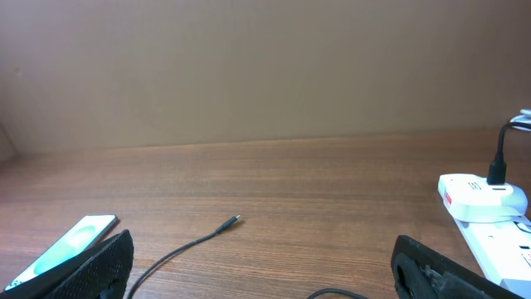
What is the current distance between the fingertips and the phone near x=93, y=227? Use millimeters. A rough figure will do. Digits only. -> 438
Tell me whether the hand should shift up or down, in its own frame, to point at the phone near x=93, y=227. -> down
